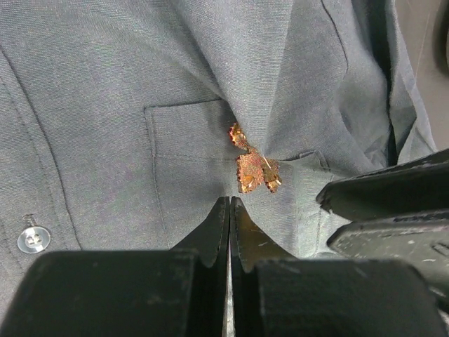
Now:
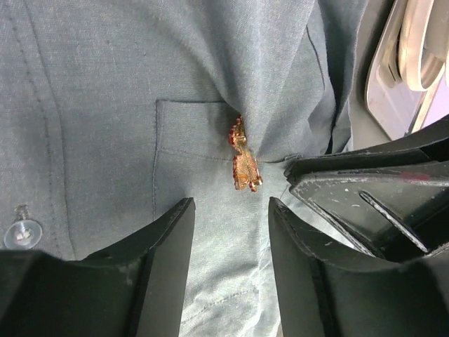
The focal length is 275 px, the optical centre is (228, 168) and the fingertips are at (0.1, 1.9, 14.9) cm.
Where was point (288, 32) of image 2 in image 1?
[272, 8]
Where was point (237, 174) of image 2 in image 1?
[241, 175]
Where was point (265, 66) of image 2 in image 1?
[249, 53]
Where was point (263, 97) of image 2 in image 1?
[252, 88]
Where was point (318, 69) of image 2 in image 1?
[337, 41]
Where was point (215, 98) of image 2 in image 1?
[214, 96]
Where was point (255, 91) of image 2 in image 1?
[235, 83]
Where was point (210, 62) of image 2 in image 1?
[186, 60]
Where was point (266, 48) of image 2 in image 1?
[247, 32]
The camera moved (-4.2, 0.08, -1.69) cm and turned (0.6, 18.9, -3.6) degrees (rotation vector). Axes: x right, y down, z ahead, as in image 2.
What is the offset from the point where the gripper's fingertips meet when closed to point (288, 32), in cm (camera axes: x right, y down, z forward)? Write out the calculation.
Match in image 1: (272, 8)
Lens distortion: small
With the camera's turn undone = (272, 8) rotated by (-0.6, -18.9, 3.6) degrees = (190, 13)
Parallax in x = 190 - 288 = -98 px
Pixels from centre = 190 - 228 = -38 px
Depth = (focal length * move right - pixels from centre * move ahead) / parallax = (275 * (-4.2) - (-38) * (-1.69)) / (-98) = (-1155 - 64.22) / (-98) = -1219.22 / (-98) = 12.4 cm
Right of the camera = (x - centre x) * depth / focal length = (288 - 228) * 12.4 / 275 = 2.7 cm
Down from the camera = (y - centre y) * depth / focal length = (32 - 168) * 12.4 / 275 = -6.1 cm
From the fingertips = (right, down, depth) - fingertips = (2.7, -6.1, 12.4) - (0.1, 1.9, 14.9) = (2.6, -8.0, -2.5) cm
Is that point where the fingertips would close? no
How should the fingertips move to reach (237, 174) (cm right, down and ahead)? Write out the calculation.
Match in image 1: (241, 175)
Lens distortion: small
With the camera's turn undone = (241, 175) rotated by (-0.6, -18.9, 3.6) degrees = (148, 176)
Parallax in x = 148 - 237 = -89 px
Pixels from centre = 148 - 228 = -80 px
Depth = (focal length * move right - pixels from centre * move ahead) / parallax = (275 * (-4.2) - (-80) * (-1.69)) / (-89) = (-1155 - 135.2) / (-89) = -1290.2 / (-89) = 14.5 cm
Right of the camera = (x - centre x) * depth / focal length = (237 - 228) * 14.5 / 275 = 0.5 cm
Down from the camera = (y - centre y) * depth / focal length = (174 - 168) * 14.5 / 275 = 0.3 cm
From the fingertips = (right, down, depth) - fingertips = (0.5, 0.3, 14.5) - (0.1, 1.9, 14.9) = (0.4, -1.6, -0.4) cm
Is that point where the fingertips would close? maybe
